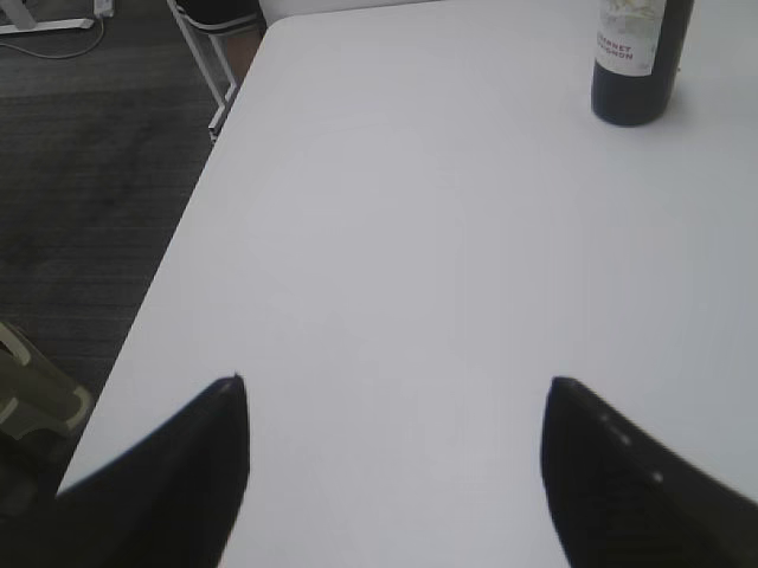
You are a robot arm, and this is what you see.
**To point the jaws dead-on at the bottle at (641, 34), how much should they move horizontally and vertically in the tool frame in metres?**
right 0.153 metres; up 0.080 metres

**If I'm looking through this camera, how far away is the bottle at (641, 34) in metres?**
approximately 0.357 metres

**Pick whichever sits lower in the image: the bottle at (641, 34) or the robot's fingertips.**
the robot's fingertips

